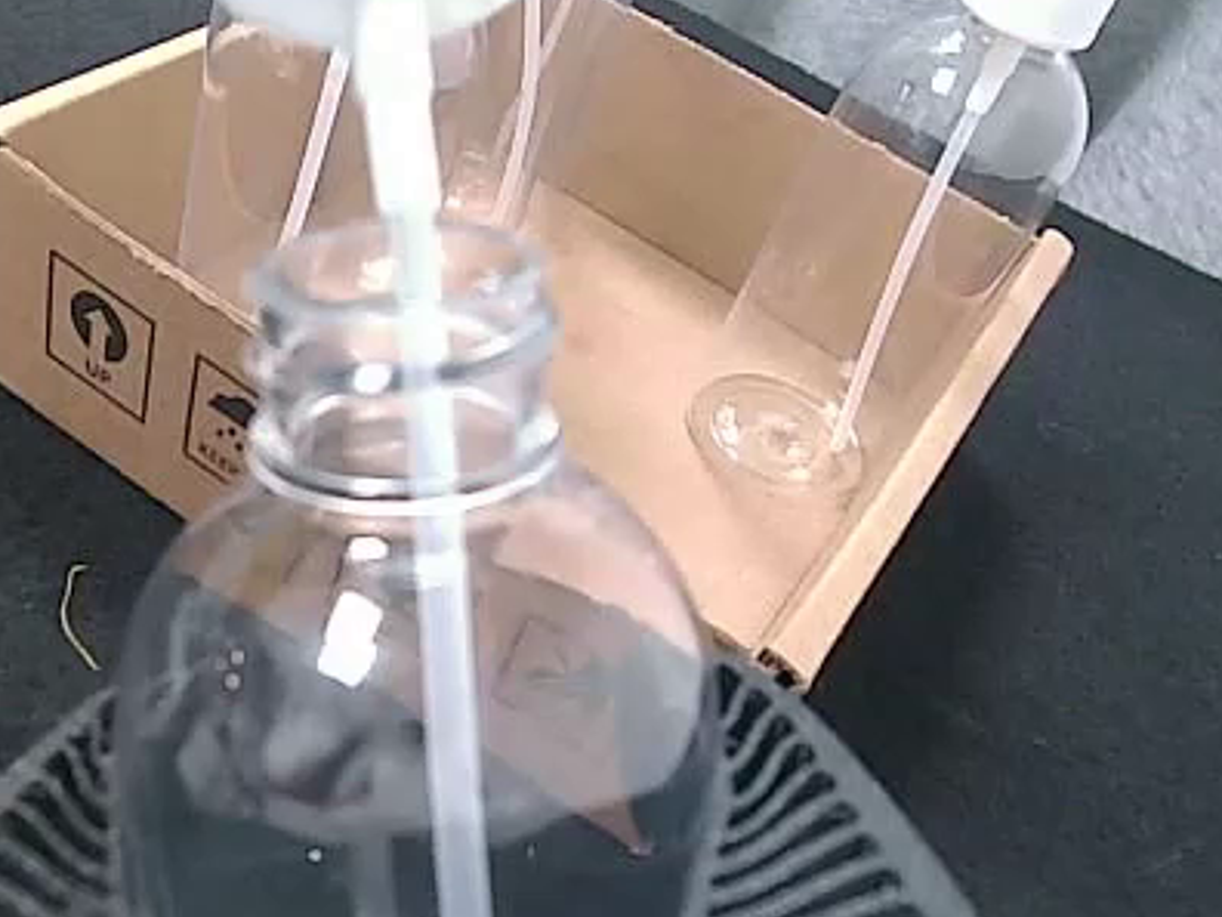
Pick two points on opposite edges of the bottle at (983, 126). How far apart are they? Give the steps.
Actual size ~ 3.8 cm
Endpoints: (870, 58), (1068, 177)
Apparent size = sqrt((1068 - 870)**2 + (177 - 58)**2) = 231 px
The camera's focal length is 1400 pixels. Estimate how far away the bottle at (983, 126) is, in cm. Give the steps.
Depth = focal length * actual size / apparent size = 1400 * 3.8 / 231 = 23.0 cm
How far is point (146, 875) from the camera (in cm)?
9.9
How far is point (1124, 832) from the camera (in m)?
0.243
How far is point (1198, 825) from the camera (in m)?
0.248
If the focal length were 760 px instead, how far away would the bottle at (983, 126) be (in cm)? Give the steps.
Depth = focal length * actual size / apparent size = 760 * 3.8 / 231 = 12.5 cm
